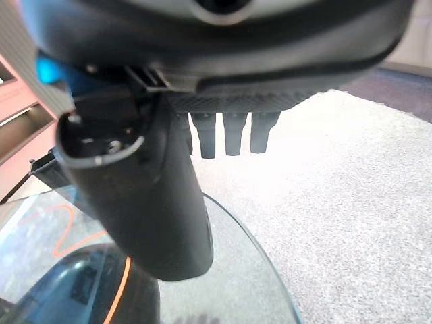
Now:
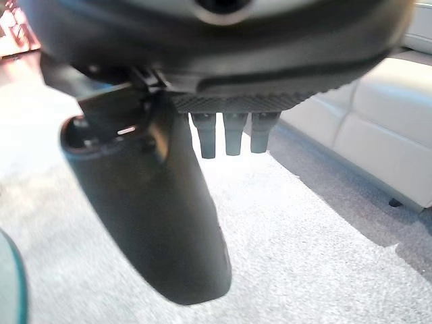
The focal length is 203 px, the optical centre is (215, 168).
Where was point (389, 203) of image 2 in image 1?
out of view
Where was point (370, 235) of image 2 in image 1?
out of view
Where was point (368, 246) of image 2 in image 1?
out of view
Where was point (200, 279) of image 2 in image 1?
on the gripper
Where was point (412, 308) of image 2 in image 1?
out of view
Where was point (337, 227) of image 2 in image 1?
out of view
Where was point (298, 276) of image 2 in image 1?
out of view
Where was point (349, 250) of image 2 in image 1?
out of view
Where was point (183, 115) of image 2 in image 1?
on the gripper
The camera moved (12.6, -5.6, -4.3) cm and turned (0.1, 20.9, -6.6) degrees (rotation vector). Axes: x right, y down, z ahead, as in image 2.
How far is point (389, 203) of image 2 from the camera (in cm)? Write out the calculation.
Match in image 1: out of view, so can't triangulate
Depth by eye ≈ 61.0 cm
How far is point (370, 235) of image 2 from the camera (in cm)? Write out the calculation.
Match in image 1: out of view, so can't triangulate
Depth by eye ≈ 53.9 cm
